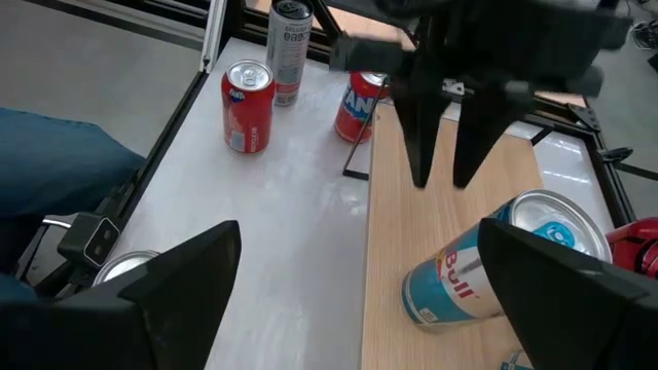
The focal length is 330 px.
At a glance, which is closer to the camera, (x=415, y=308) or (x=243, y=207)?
(x=415, y=308)

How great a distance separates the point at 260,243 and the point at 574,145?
63.3 cm

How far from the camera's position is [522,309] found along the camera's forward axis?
3.42 inches

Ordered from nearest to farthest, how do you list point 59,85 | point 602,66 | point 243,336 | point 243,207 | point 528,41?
point 528,41
point 243,336
point 243,207
point 59,85
point 602,66

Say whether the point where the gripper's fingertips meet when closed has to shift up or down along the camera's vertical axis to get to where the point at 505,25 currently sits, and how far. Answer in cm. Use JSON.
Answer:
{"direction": "up", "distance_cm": 10.6}

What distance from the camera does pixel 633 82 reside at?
100.50 inches

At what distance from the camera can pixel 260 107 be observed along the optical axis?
40.0cm

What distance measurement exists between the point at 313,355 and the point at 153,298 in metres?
0.35

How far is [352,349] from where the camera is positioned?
14.76 inches

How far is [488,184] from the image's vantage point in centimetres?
35.2

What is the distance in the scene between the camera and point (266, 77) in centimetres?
39.3

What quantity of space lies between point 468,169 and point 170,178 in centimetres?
36.2

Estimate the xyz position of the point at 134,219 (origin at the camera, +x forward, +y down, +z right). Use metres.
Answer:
(0.399, 0.044, -0.233)

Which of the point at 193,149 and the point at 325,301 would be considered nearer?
the point at 325,301

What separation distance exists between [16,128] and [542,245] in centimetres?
66.4

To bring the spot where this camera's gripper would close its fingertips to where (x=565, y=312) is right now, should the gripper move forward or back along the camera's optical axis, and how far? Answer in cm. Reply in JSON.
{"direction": "back", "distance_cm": 3.6}

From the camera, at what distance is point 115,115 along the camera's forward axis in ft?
4.75

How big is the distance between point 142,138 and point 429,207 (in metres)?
1.43

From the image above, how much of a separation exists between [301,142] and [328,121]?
2.61 inches

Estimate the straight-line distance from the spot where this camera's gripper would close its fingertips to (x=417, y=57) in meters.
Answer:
0.14

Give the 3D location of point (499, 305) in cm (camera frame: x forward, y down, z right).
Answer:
(18.7, 6.9, 9.6)

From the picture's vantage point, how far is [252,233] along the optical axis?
421 mm

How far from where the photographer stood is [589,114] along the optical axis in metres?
0.69

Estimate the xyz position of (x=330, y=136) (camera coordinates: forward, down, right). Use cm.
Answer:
(53.2, -7.4, 0.4)

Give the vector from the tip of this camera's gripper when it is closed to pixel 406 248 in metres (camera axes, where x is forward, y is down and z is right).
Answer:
(0.181, 0.039, 0.058)

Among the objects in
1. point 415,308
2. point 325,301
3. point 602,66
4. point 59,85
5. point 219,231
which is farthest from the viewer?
point 602,66
